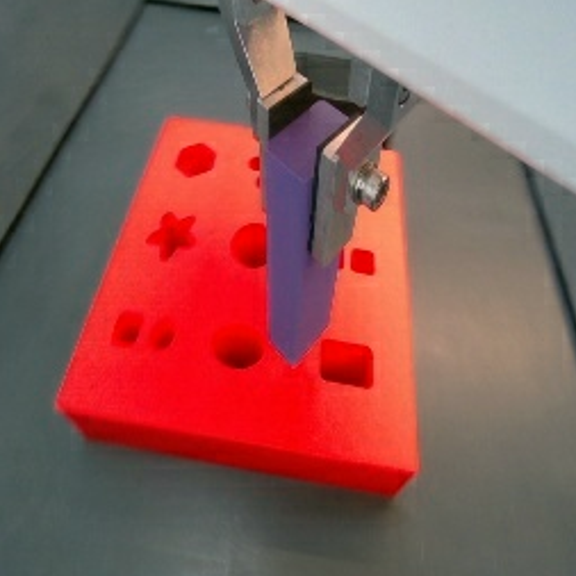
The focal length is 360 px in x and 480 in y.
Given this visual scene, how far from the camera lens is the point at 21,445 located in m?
0.25

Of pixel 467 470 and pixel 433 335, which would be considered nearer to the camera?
pixel 467 470

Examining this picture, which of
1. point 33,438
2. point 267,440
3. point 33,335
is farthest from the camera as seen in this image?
point 33,335

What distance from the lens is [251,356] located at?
26.7 cm

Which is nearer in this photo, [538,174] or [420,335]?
[420,335]

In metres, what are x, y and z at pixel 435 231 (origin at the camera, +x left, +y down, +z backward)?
(-0.151, -0.044, -0.366)

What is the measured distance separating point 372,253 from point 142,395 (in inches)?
7.33

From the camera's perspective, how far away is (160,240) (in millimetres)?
288

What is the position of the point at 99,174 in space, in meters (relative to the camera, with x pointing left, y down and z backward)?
(0.203, -0.092, -0.378)

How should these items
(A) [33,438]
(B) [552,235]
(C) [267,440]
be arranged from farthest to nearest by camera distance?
(B) [552,235], (A) [33,438], (C) [267,440]

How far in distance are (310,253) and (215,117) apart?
339 mm

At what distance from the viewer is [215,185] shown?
1.017 feet

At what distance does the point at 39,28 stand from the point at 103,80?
7.4 cm

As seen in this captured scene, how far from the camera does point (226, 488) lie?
24.9 centimetres

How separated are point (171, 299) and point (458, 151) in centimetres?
35.7

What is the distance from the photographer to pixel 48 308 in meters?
0.30

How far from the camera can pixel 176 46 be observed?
50.0 centimetres

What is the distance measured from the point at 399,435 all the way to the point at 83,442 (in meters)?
0.22

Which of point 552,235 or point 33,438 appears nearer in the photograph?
point 33,438

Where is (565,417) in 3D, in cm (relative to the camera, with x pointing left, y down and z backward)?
(-22.1, 7.8, -28.5)

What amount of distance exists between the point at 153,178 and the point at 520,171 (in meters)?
0.40

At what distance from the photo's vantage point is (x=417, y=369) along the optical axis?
297mm

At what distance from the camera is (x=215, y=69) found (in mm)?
479
